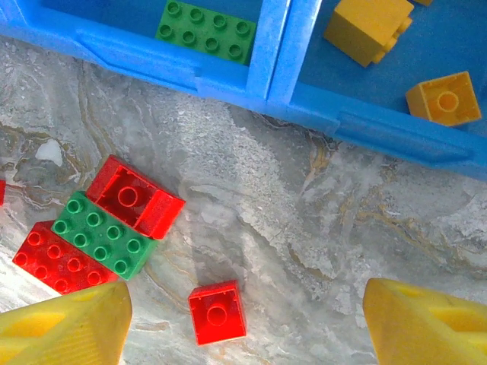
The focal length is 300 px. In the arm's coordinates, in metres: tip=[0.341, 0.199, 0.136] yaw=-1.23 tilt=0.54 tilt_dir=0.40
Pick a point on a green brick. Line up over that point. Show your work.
Green brick: at (120, 249)
Going straight down, the gripper lands at: (253, 248)
Offset right in the picture ≈ -0.087 m
Offset up in the picture ≈ 0.003 m
Picture right, in the arm's axes = (cos(yaw), sin(yaw)) = (cos(-1.23), sin(-1.23)) = (0.334, -0.942)
Picture up, in the arm's axes = (-sin(yaw), cos(yaw)) = (0.942, 0.334)
Move = offset right · picture right + offset up · picture up = -0.087 · (0.334, -0.942) + 0.003 · (0.942, 0.334) = (-0.026, 0.083) m
New position = tip + move = (0.341, 0.199) + (-0.026, 0.083) = (0.315, 0.282) m
Distance to move = √((-0.026)² + 0.083²) = 0.087 m
Already lined up (within 0.02 m)? 0.087 ≥ 0.02, so no
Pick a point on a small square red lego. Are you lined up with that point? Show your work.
Small square red lego: at (215, 306)
Going straight down, the gripper lands at: (253, 248)
Offset right in the picture ≈ -0.025 m
Offset up in the picture ≈ -0.034 m
Picture right, in the arm's axes = (cos(yaw), sin(yaw)) = (cos(-1.23), sin(-1.23)) = (0.334, -0.942)
Picture up, in the arm's axes = (-sin(yaw), cos(yaw)) = (0.942, 0.334)
Move = offset right · picture right + offset up · picture up = -0.025 · (0.334, -0.942) + (-0.034) · (0.942, 0.334) = (-0.040, 0.012) m
New position = tip + move = (0.341, 0.199) + (-0.040, 0.012) = (0.301, 0.211) m
Distance to move = √((-0.040)² + 0.012²) = 0.042 m
Lined up (within 0.02 m)? 0.042 ≥ 0.02, so no
